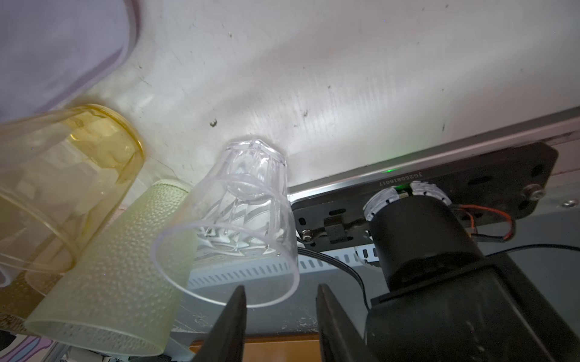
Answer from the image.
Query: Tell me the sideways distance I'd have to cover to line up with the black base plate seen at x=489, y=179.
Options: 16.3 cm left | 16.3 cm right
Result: 16.3 cm right
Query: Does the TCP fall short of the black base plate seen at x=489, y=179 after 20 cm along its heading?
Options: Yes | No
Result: No
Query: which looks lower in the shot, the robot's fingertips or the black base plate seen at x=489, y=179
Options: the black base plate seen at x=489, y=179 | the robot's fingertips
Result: the robot's fingertips
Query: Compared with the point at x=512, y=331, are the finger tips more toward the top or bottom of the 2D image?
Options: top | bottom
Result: top
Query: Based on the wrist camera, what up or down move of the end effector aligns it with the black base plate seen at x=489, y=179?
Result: 1.9 cm up
